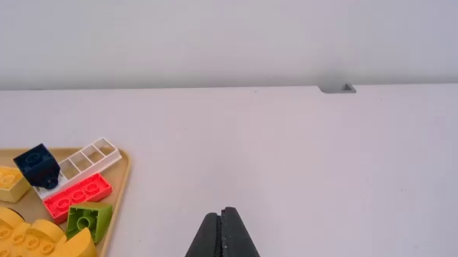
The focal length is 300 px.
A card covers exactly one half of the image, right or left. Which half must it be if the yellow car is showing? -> Right.
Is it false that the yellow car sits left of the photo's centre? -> No.
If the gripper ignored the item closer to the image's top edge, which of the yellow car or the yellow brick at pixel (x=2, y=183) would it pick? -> The yellow car.
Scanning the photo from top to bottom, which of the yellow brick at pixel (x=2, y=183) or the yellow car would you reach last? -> The yellow car.
